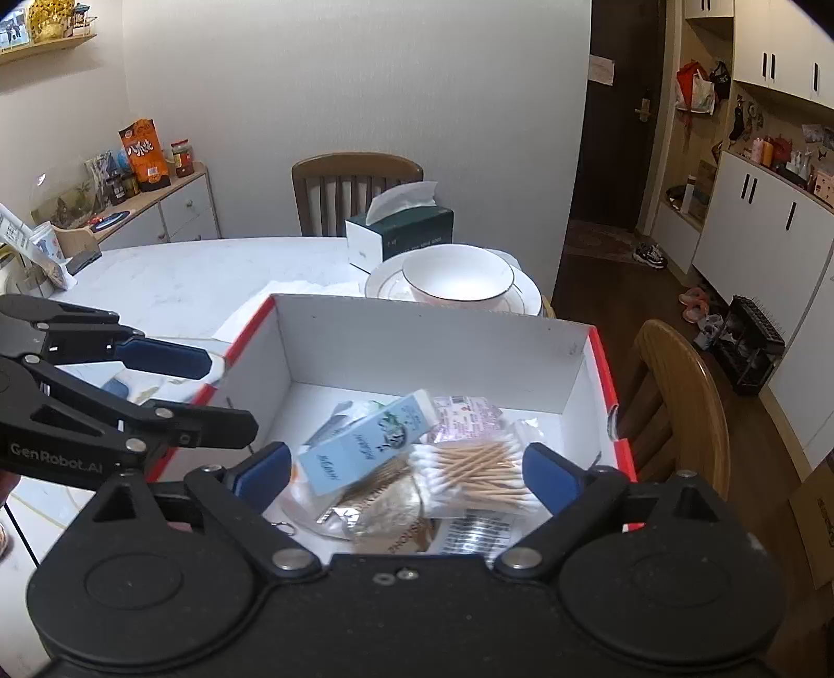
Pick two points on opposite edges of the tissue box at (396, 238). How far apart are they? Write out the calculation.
True size ≈ 16.2 cm
Endpoints: (348, 245), (452, 232)
Apparent size = √((452 − 348)² + (245 − 232)²) = 105 px
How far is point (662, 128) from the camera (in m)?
2.00
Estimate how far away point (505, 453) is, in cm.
24.0
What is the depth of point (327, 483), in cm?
22.7
